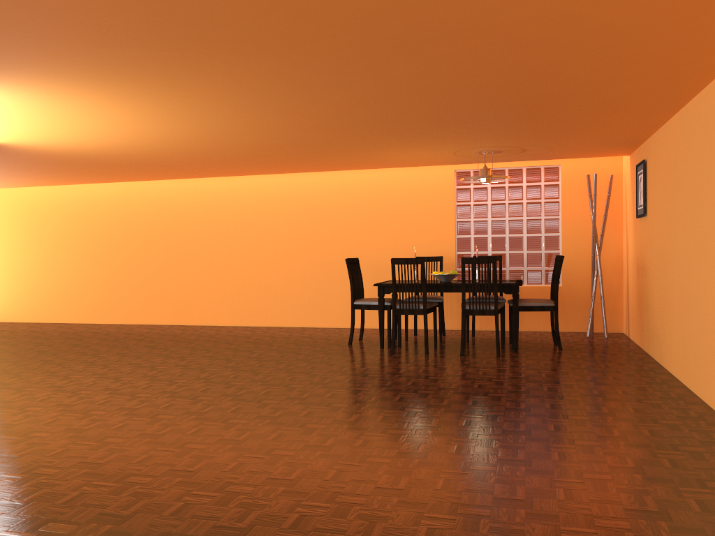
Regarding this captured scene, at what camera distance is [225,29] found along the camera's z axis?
2.37 m

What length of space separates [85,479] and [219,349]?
10.5 ft

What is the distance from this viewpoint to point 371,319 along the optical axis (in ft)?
22.7

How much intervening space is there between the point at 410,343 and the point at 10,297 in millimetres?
5645

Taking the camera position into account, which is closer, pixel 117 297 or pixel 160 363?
pixel 160 363

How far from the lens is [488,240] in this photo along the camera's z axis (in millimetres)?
6560

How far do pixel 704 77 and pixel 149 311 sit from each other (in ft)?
21.1

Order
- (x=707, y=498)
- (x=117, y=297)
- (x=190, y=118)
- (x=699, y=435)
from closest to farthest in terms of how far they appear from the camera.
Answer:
1. (x=707, y=498)
2. (x=699, y=435)
3. (x=190, y=118)
4. (x=117, y=297)

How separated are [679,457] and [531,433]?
2.03ft

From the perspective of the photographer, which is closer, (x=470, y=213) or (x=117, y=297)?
(x=470, y=213)

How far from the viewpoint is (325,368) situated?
458 cm

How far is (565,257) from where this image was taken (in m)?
6.35

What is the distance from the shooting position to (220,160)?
18.7 ft

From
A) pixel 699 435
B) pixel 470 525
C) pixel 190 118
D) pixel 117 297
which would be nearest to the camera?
pixel 470 525

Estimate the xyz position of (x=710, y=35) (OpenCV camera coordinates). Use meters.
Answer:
(1.44, -0.95, 2.52)

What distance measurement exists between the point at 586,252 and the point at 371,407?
3778 millimetres

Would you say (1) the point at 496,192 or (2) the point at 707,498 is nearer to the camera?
(2) the point at 707,498

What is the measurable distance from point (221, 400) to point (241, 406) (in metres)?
0.20

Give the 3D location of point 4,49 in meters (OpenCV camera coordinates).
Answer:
(-1.45, -0.90, 2.55)

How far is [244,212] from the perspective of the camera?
7.28 metres

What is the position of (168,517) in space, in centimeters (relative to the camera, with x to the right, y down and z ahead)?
(-62, 81, 202)

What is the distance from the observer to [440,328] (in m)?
5.80

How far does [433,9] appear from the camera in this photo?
2.20m
